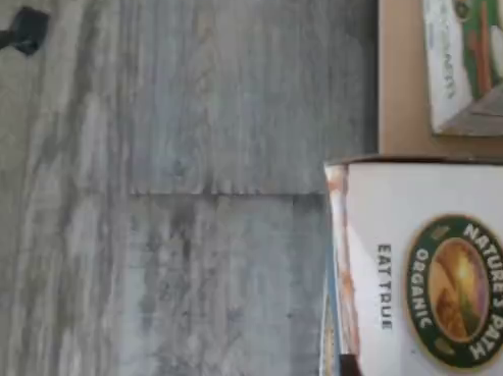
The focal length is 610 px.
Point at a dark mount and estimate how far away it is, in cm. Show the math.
Location: (24, 35)
Opposite edges: (18, 50), (28, 8)
Size in pixels = sqrt((28 - 18)^2 + (50 - 8)^2) = 43 px
Real size ≈ 3.2 cm
Distance = focal length * real size / size in pixels = 610 * 3.2 / 43 = 45.4 cm
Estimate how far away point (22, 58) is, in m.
0.430
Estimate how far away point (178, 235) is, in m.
0.411
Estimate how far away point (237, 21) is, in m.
0.445
